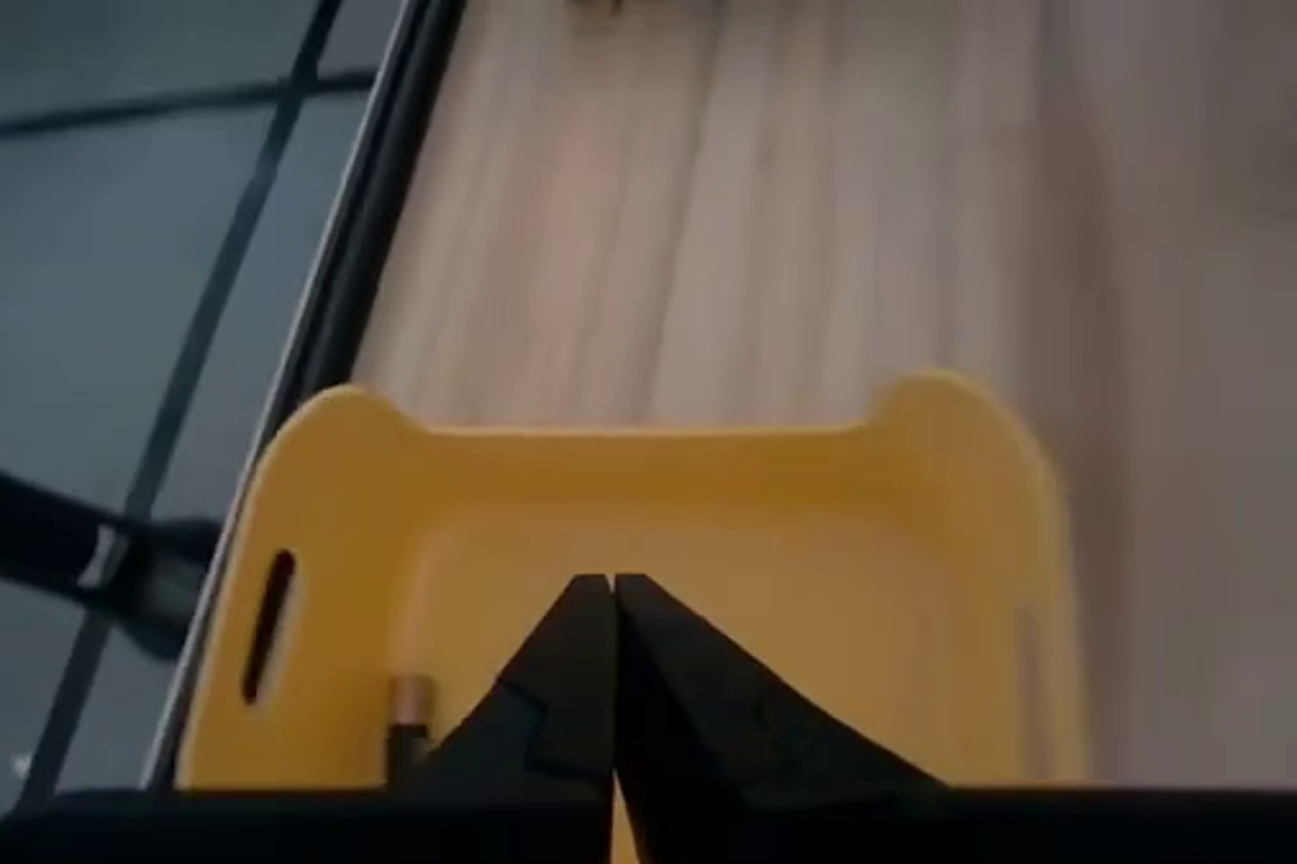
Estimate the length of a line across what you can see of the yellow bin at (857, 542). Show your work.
Real size: about 20.6 cm
Edges: (225, 583), (1068, 577)
Size in the image = sqrt((1068 - 225)^2 + (583 - 577)^2) = 843 px
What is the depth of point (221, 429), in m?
1.48
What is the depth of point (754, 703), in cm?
6.9
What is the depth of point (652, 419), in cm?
28.9
